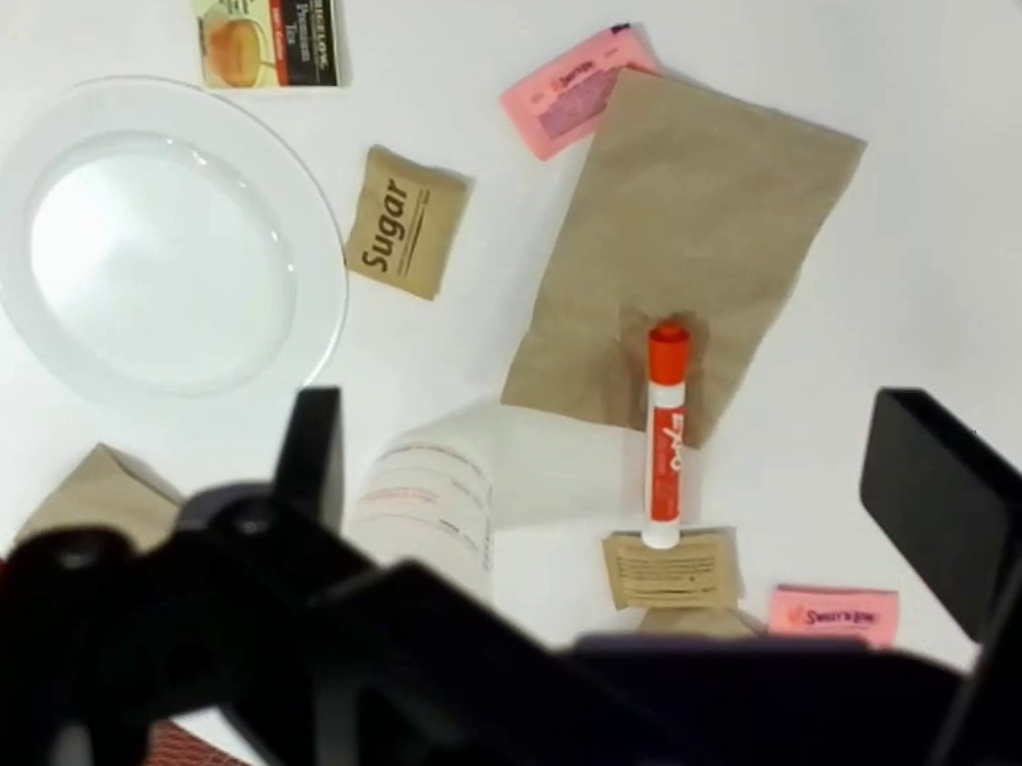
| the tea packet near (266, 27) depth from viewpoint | 0.42 m |
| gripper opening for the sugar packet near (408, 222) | 0.05 m |
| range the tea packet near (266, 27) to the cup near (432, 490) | 0.22 m |
